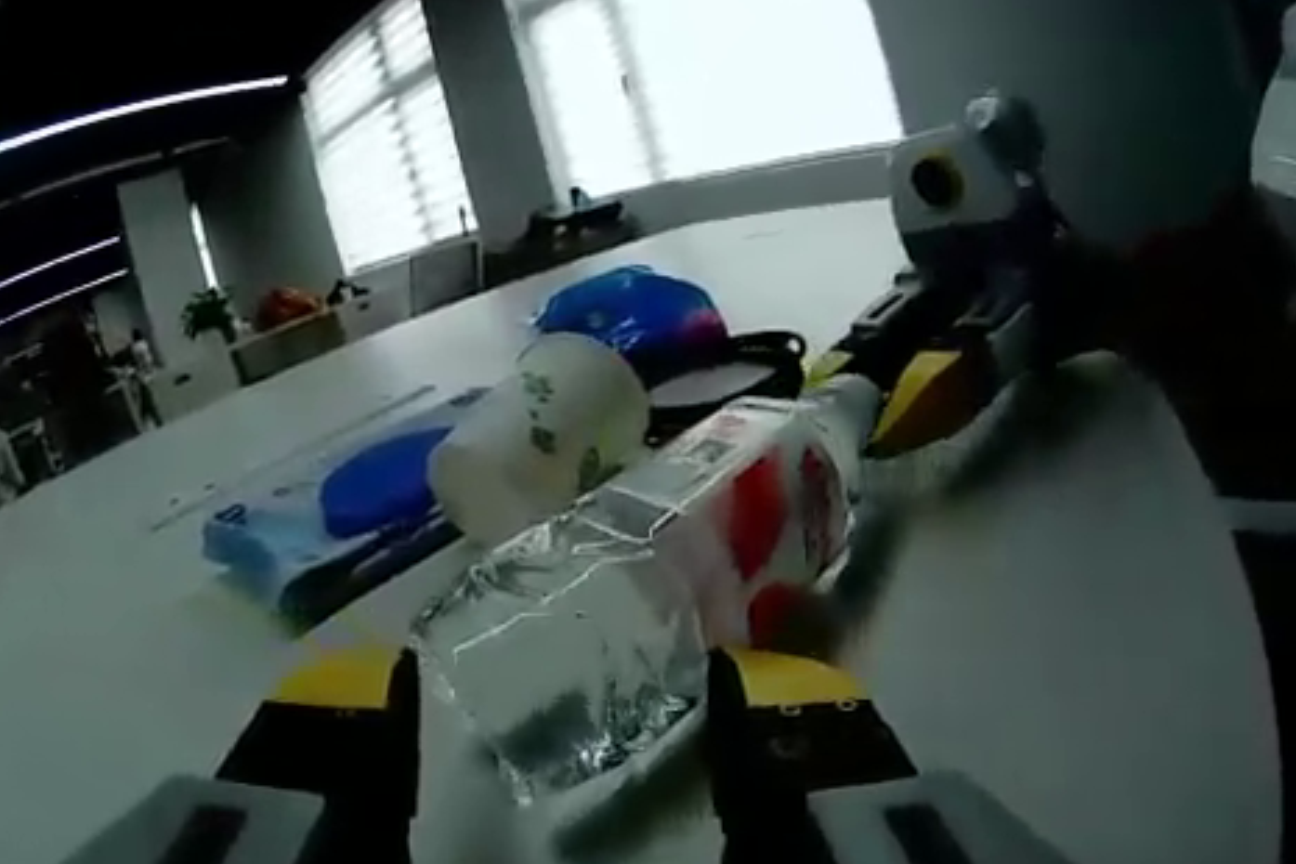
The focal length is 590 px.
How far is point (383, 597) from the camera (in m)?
0.22
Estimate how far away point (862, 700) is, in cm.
7.7
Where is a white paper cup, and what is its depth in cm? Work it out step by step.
Location: (561, 425)
Endpoints: (457, 526), (622, 361)
Size in the image = √((622 - 457)² + (526 - 361)²) = 233 px
Physical size ≈ 10.1 cm
Distance from the camera = focal length · physical size / size in the image = 590 · 10.1 / 233 = 25.6 cm
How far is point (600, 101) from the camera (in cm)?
293.1
